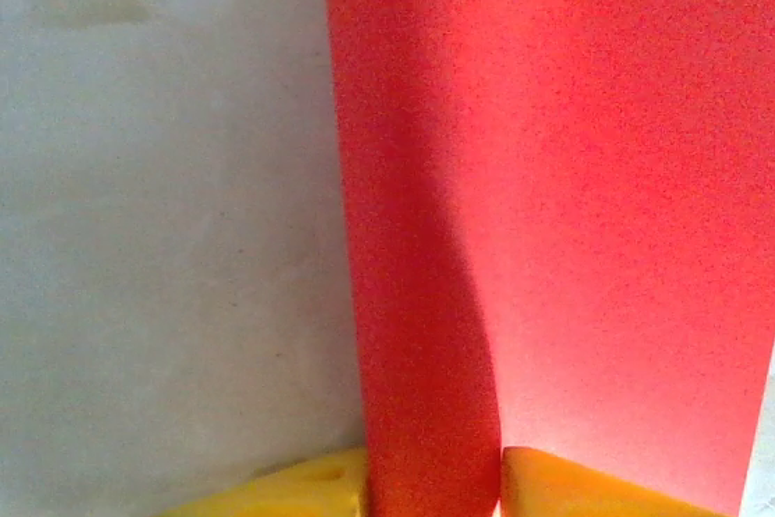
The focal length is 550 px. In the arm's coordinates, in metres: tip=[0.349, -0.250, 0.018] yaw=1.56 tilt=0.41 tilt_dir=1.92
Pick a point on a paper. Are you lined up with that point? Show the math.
Paper: at (425, 395)
Spot straight below the gripper: (441, 472)
Offset right in the image ≈ -0.006 m
Offset up in the image ≈ 0.022 m
Image right, in the arm's axes = (cos(yaw), sin(yaw)) = (cos(1.56), sin(1.56)) = (0.011, 1.000)
Image up, in the arm's axes = (-sin(yaw), cos(yaw)) = (-1.000, 0.011)
Move = offset right × image right + offset up × image up = -0.006 × (0.011, 1.000) + 0.022 × (-1.000, 0.011) = (-0.022, -0.006) m
New position = tip + move = (0.349, -0.250) + (-0.022, -0.006) = (0.327, -0.256) m
Length of the move = √((-0.022)² + (-0.006)²) = 0.023 m
Lined up (within 0.02 m)? 0.023 ≥ 0.02, so no
